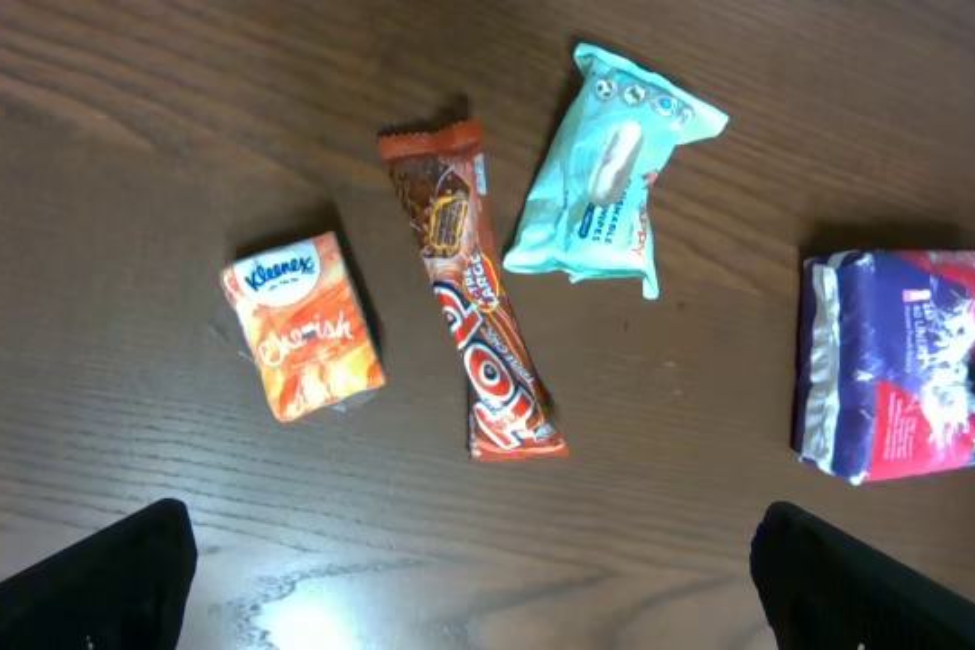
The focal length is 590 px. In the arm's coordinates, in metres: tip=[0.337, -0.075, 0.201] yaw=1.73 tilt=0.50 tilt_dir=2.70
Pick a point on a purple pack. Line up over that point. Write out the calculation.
Purple pack: at (910, 313)
Going straight down, the gripper lands at: (354, 383)
Offset right in the picture ≈ 0.300 m
Offset up in the picture ≈ 0.032 m
Picture right, in the arm's axes = (cos(yaw), sin(yaw)) = (cos(1.73), sin(1.73)) = (-0.159, 0.987)
Picture up, in the arm's axes = (-sin(yaw), cos(yaw)) = (-0.987, -0.159)
Move = offset right × picture right + offset up × picture up = 0.300 × (-0.159, 0.987) + 0.032 × (-0.987, -0.159) = (-0.079, 0.291) m
Goal = tip + move = (0.337, -0.075) + (-0.079, 0.291) = (0.258, 0.216) m
Length of the move = √((-0.079)² + 0.291²) = 0.302 m
Already lined up (within 0.02 m)? 0.302 ≥ 0.02, so no
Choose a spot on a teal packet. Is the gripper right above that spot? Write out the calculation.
Teal packet: at (634, 116)
Going straight down, the gripper lands at: (354, 383)
Offset right in the picture ≈ 0.132 m
Offset up in the picture ≈ 0.128 m
Picture right, in the arm's axes = (cos(yaw), sin(yaw)) = (cos(1.73), sin(1.73)) = (-0.159, 0.987)
Picture up, in the arm's axes = (-sin(yaw), cos(yaw)) = (-0.987, -0.159)
Move = offset right × picture right + offset up × picture up = 0.132 × (-0.159, 0.987) + 0.128 × (-0.987, -0.159) = (-0.147, 0.110) m
Goal = tip + move = (0.337, -0.075) + (-0.147, 0.110) = (0.190, 0.035) m
Length of the move = √((-0.147)² + 0.110²) = 0.184 m
Lined up (within 0.02 m)? 0.184 ≥ 0.02, so no
